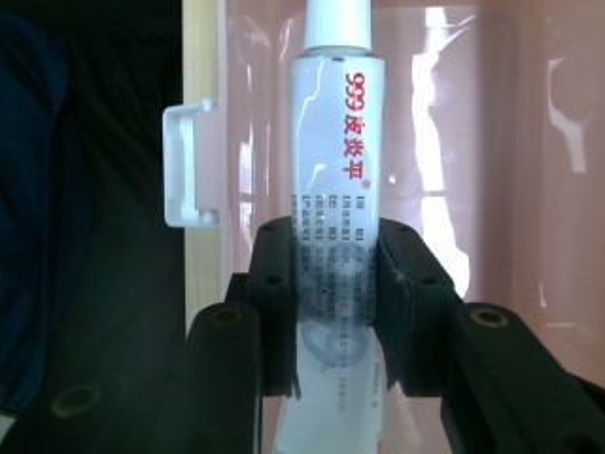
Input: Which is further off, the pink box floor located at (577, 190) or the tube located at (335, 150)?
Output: The pink box floor sits farther back.
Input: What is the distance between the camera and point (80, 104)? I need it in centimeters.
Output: About 32.5cm.
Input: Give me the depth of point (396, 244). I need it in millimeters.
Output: 92mm.
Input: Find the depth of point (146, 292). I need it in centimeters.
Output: Somewhere near 32.7cm.
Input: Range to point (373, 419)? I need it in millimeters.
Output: It's about 98mm away.
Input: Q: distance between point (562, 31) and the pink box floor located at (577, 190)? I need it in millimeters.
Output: 92mm or so.
